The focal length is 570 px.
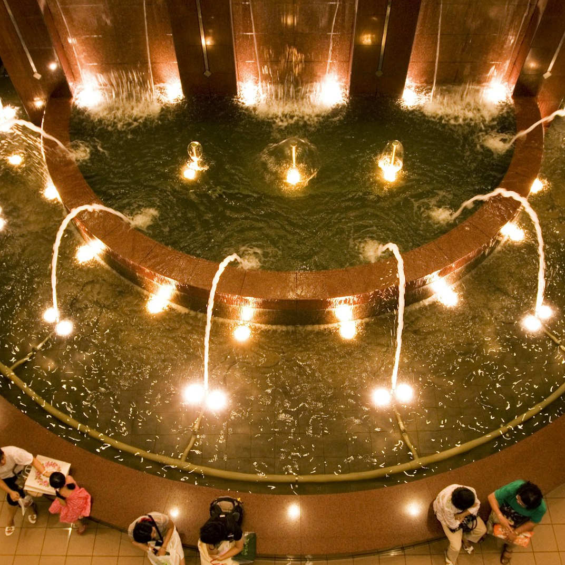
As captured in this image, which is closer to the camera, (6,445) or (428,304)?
(6,445)

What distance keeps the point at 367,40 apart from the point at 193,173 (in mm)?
3099

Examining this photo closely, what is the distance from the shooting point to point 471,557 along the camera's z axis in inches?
201

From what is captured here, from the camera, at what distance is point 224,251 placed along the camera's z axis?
681 cm

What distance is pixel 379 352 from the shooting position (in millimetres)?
6187

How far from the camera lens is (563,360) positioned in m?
6.10

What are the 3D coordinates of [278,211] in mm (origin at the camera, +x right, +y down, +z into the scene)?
(-55, -893, 7138)

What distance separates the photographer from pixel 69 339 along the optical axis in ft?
20.9

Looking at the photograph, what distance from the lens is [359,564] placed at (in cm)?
508

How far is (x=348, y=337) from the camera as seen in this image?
6.32 m

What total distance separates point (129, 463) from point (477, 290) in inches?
170

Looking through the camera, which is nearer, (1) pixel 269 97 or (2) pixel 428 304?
(2) pixel 428 304

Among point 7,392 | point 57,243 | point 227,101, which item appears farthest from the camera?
point 227,101

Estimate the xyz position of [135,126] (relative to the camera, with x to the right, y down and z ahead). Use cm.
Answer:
(-213, -226, 827)

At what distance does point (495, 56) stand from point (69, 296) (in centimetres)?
688

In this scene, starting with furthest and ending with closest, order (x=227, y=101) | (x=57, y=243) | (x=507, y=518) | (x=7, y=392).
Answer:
(x=227, y=101) > (x=57, y=243) > (x=7, y=392) > (x=507, y=518)

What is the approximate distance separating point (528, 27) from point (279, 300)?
17.8 ft

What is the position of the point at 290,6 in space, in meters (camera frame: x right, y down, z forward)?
(0.12, -3.88, 7.96)

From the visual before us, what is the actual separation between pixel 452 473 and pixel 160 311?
360cm

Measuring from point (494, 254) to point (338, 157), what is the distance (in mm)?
2444

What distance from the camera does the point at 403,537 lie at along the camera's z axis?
4.97m

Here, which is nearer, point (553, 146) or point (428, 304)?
point (428, 304)

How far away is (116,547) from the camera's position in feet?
17.0
